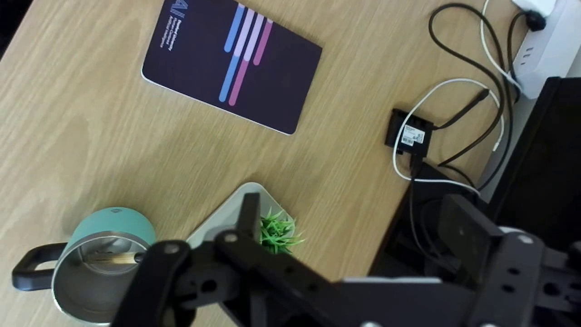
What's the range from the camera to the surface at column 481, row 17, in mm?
Approximately 577 mm
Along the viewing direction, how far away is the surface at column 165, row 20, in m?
Approximately 0.379 m
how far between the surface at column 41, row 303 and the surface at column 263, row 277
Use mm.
Approximately 419 mm
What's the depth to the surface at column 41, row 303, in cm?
Approximately 37.9 cm
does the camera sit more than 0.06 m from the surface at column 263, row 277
Yes
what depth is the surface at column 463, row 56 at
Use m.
Approximately 0.573 m
